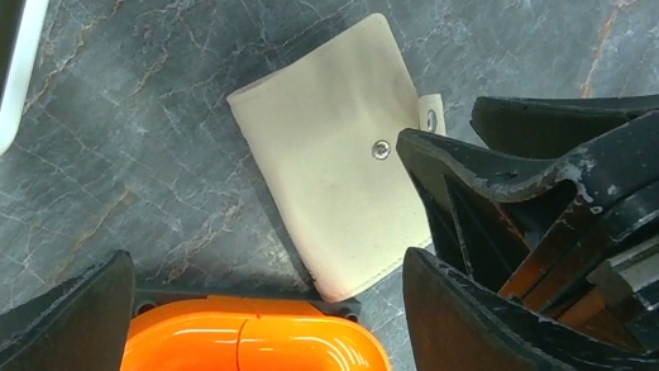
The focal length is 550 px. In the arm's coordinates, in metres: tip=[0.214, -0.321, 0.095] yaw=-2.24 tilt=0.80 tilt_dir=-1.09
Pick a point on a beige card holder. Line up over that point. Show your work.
Beige card holder: pixel (321, 114)
Where the gripper would land: (187, 205)
Offset right in the image ≈ 0.050 m
Offset up in the image ≈ 0.037 m
Image right, in the arm's axes = (cos(yaw), sin(yaw)) = (cos(-2.24), sin(-2.24)) = (-0.620, -0.784)
Image up, in the arm's axes = (-sin(yaw), cos(yaw)) = (0.784, -0.620)
Move = offset right * image right + offset up * image up = 0.050 * (-0.620, -0.784) + 0.037 * (0.784, -0.620) = (-0.002, -0.062) m
Goal = tip + move = (0.214, -0.321) + (-0.002, -0.062) = (0.212, -0.383) m
Length of the move = sqrt((-0.002)^2 + (-0.062)^2) = 0.062 m
Already lined up (within 0.02 m)? 0.062 >= 0.02, so no
